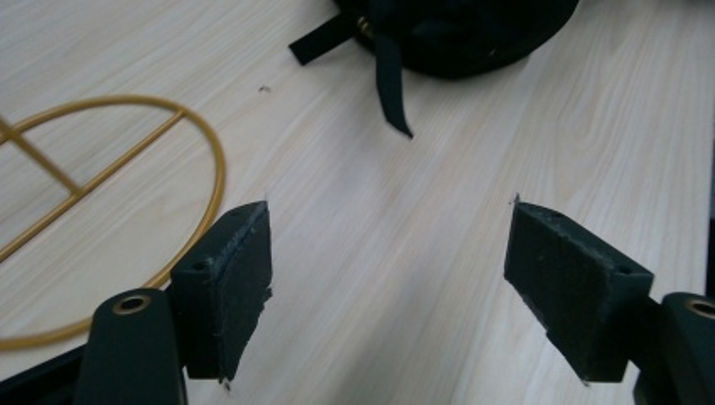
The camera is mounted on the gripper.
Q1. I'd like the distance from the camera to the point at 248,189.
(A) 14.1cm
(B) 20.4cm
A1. B

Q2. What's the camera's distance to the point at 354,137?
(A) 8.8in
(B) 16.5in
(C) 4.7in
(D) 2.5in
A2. A

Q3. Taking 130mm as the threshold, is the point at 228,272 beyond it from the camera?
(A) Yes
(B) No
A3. B

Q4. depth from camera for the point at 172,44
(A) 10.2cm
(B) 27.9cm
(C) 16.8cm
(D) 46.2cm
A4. B

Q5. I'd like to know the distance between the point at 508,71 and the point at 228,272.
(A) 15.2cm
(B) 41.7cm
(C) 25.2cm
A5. C

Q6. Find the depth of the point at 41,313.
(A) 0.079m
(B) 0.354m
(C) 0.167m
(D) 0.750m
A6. C

